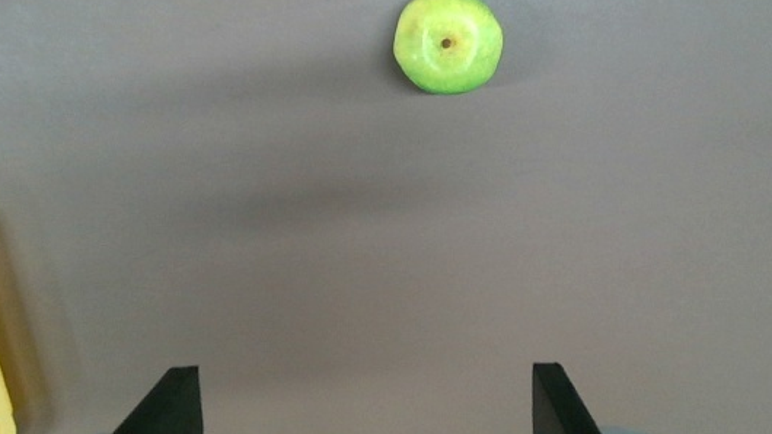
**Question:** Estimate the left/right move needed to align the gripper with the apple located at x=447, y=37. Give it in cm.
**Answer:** Roughly 4.4 centimeters right.

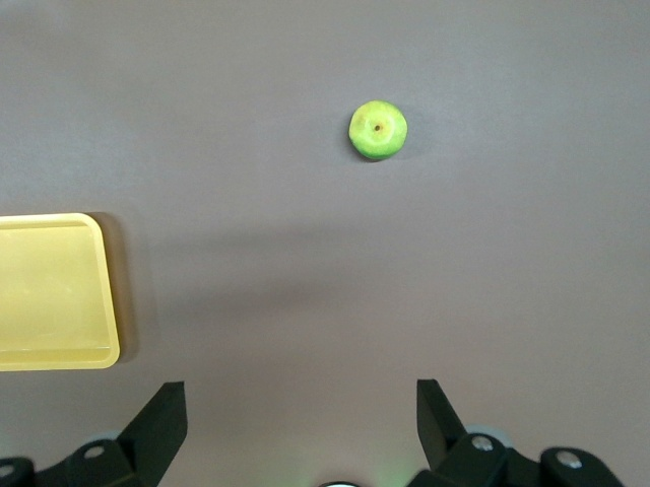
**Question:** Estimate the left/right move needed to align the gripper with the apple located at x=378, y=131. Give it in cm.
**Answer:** Roughly 8.3 centimeters right.

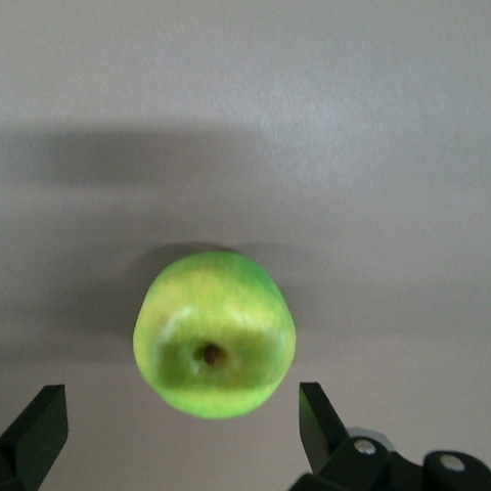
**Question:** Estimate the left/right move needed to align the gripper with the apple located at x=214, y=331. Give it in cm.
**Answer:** Roughly 1.3 centimeters right.

